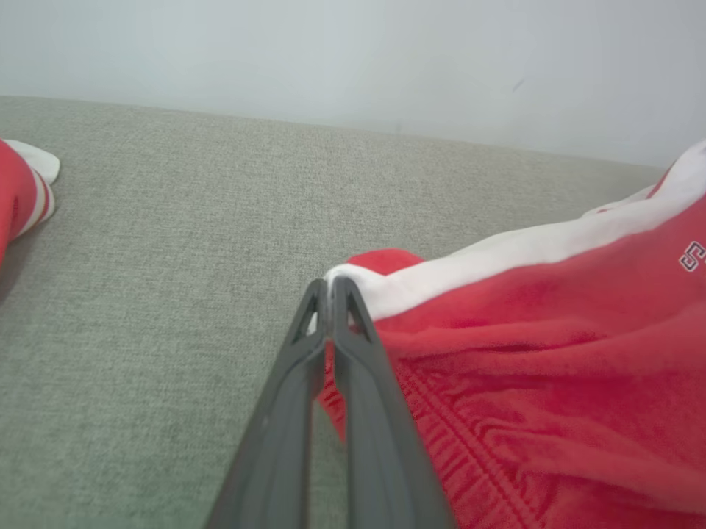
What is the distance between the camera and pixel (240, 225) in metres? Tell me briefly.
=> The estimated depth of pixel (240, 225) from the camera is 0.173 m.
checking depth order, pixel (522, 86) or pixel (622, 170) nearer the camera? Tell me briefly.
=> Comparing pixel (522, 86) with pixel (622, 170), the nearer to the camera is pixel (622, 170).
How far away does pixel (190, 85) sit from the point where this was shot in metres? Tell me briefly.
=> Measured from the camera, pixel (190, 85) is 0.376 m away.
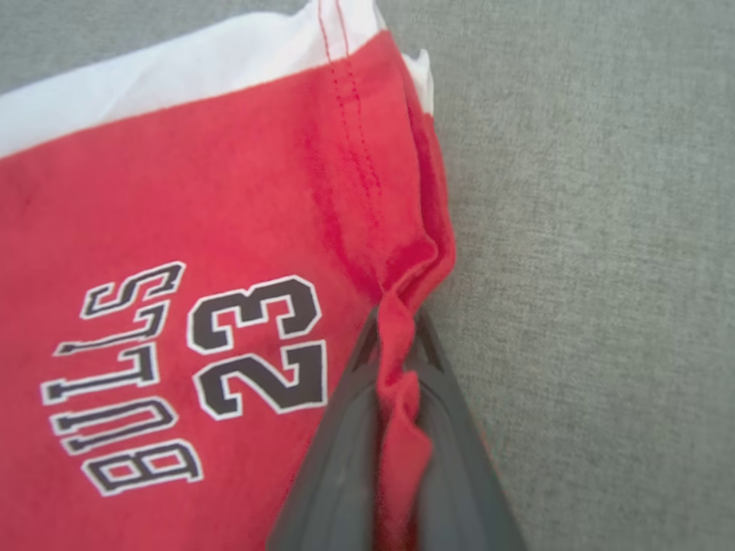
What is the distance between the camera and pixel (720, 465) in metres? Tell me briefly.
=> The estimated depth of pixel (720, 465) from the camera is 0.068 m.
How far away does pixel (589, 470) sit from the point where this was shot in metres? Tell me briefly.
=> Measured from the camera, pixel (589, 470) is 0.074 m away.
